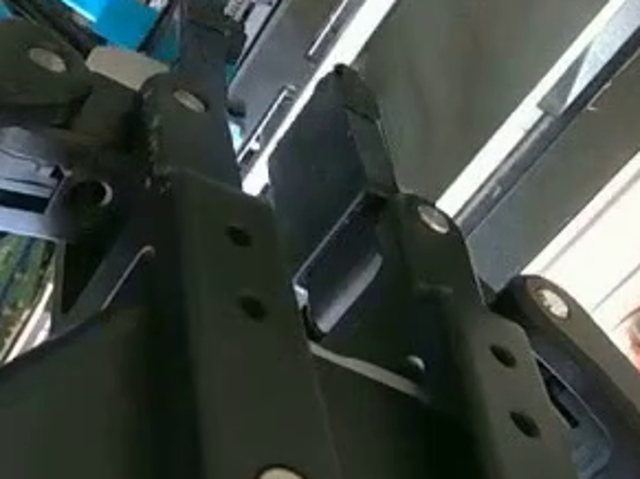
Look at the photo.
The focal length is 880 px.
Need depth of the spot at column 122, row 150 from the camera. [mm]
109 millimeters
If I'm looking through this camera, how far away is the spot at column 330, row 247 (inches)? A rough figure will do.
5 inches
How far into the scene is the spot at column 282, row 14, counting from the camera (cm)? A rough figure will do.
20 centimeters
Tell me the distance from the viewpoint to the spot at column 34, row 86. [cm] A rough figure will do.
10 centimeters
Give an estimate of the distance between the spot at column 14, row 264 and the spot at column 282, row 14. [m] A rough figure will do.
0.28 meters
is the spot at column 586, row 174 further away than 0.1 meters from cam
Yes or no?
yes
